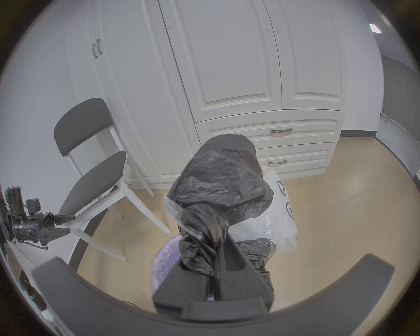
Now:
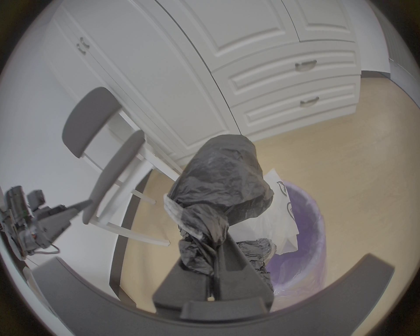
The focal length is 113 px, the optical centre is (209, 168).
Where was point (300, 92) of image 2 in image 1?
[270, 154]
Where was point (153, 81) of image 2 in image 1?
[145, 114]
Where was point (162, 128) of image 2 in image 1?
[143, 154]
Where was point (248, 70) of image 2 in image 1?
[227, 129]
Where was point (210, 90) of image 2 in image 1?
[191, 137]
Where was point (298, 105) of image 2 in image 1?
[266, 164]
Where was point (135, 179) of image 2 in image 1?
[108, 202]
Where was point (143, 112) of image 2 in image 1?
[131, 135]
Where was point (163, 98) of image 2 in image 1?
[150, 131]
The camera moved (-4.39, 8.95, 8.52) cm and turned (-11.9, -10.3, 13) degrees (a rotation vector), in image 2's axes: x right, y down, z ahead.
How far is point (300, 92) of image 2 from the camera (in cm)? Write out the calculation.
Same point in image 1: (270, 154)
Lens distortion: too large to triangulate
Estimated depth: about 37.3 cm
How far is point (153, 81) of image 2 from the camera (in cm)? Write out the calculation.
Same point in image 1: (145, 114)
Lens distortion: too large to triangulate
Estimated depth: about 40.2 cm
